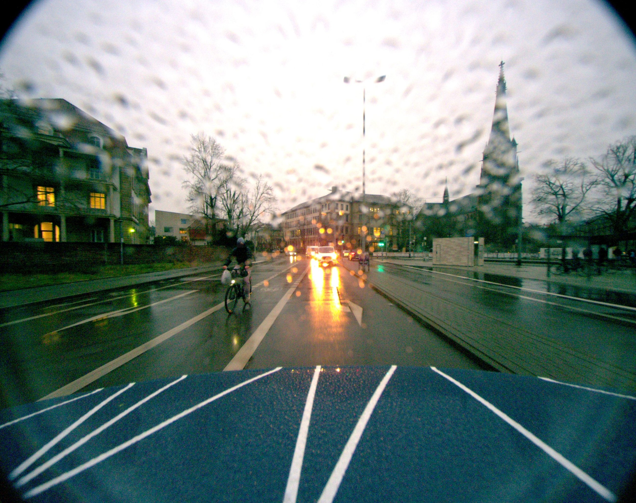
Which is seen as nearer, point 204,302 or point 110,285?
point 204,302

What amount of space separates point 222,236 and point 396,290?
31422 mm

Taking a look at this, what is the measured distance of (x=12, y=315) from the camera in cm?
639

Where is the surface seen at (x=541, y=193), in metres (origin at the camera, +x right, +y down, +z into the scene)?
(44.96, -12.17, 45.26)

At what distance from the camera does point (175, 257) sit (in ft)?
90.6

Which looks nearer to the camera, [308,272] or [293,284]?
[293,284]

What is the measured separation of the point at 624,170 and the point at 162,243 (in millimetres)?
70739

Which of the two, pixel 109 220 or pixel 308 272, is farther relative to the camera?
pixel 109 220

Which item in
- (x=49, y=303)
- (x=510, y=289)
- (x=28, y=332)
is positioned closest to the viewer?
(x=28, y=332)

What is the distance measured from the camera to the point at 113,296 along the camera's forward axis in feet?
29.4

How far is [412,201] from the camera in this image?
68.1 meters

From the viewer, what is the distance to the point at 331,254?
23.1 meters

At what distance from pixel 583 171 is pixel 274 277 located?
64.0 m

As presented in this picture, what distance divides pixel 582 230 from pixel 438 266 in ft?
164

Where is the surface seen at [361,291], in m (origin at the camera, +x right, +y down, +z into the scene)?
(1.67, 1.48, 8.81)

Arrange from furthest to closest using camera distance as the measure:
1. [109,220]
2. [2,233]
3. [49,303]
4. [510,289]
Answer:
[109,220] → [2,233] → [510,289] → [49,303]

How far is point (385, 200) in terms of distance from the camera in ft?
240

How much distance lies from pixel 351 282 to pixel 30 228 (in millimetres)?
41876

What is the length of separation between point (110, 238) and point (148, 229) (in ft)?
66.7

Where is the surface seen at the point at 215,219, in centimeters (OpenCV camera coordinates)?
(-1900, -625, 4076)

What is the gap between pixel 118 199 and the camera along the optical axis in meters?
32.8

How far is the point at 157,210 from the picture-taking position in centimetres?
7730

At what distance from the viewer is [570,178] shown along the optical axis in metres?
46.8
